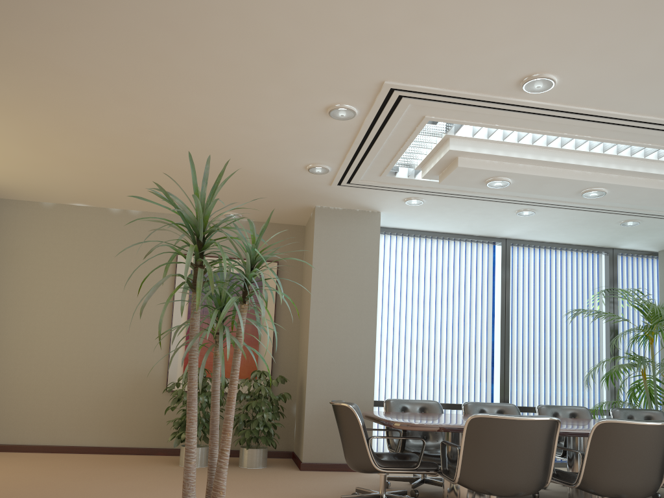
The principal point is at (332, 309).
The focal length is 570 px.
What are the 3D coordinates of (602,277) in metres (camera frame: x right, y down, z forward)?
(3.86, -0.47, 8.16)

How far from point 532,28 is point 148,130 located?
10.2ft

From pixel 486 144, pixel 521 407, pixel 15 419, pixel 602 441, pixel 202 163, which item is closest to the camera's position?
pixel 602 441

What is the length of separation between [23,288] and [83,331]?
88cm

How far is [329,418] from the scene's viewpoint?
6482mm

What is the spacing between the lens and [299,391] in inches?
278

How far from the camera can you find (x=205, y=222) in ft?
8.81

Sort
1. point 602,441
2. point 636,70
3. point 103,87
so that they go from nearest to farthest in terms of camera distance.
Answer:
point 636,70 → point 602,441 → point 103,87

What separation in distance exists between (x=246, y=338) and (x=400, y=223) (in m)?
2.46

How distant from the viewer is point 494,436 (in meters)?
3.72

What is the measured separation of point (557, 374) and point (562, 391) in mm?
243

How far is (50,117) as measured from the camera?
15.3 feet

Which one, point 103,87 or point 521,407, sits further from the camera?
point 521,407

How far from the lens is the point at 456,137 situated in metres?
4.69

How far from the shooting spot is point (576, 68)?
3593mm

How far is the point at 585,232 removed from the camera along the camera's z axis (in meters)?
7.34

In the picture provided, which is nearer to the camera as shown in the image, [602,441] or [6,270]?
[602,441]

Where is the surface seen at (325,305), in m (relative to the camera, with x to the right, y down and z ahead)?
(-0.07, -0.05, 6.62)

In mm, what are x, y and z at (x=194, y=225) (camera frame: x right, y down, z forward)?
(-634, -389, 2629)

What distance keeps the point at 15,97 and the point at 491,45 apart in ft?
11.4

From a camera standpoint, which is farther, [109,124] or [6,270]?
[6,270]

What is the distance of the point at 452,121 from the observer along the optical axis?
4.38m

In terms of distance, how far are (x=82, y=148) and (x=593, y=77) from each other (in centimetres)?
430
